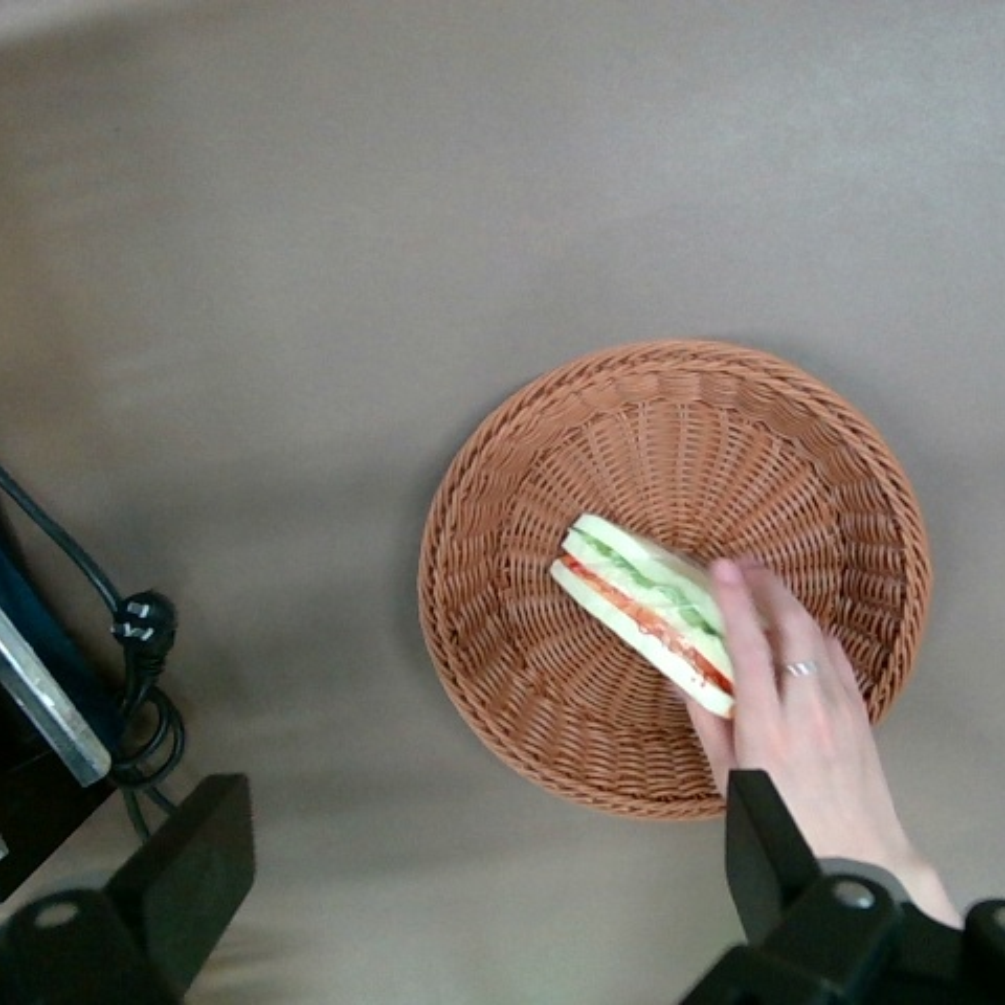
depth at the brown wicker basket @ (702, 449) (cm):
49
